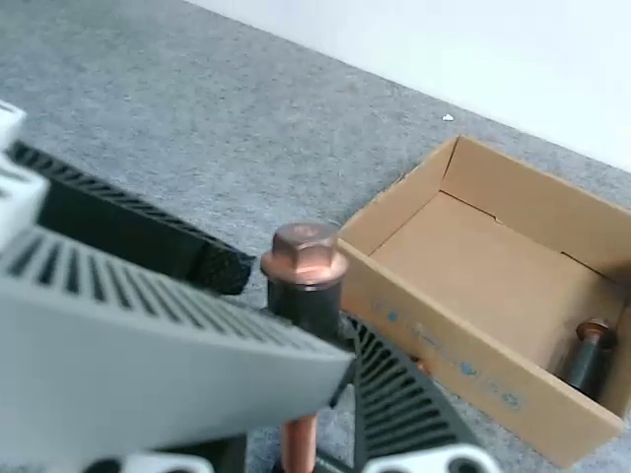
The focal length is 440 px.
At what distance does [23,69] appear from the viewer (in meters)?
0.45

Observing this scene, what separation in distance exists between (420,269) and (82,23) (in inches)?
20.33

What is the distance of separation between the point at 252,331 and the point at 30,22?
631mm

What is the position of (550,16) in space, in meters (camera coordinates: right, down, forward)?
(0.192, -0.190, 0.383)

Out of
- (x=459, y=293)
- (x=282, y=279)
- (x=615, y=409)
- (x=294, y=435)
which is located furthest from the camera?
(x=459, y=293)

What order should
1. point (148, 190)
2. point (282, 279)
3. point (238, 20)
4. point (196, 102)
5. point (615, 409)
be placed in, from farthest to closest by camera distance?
1. point (238, 20)
2. point (196, 102)
3. point (148, 190)
4. point (615, 409)
5. point (282, 279)

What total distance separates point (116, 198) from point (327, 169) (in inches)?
10.46

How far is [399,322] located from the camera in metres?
0.23

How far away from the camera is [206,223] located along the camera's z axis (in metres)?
0.31

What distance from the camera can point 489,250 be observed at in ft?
1.04

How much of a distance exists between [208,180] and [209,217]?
43 mm

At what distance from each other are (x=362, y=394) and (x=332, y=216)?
0.24 meters

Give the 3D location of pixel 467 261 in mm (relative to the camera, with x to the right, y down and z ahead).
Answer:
(97, 17, 305)

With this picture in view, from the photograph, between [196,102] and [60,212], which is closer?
[60,212]

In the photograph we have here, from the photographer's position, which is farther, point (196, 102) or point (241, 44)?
point (241, 44)

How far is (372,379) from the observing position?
0.10 meters

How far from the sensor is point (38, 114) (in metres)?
0.39

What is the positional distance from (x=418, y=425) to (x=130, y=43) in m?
0.55

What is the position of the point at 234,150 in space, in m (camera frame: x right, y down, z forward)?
(-0.079, -0.074, 0.378)

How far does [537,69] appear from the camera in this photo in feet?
1.35

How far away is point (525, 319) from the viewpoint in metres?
0.27

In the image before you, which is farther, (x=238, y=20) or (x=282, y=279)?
(x=238, y=20)

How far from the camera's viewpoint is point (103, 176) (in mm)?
338
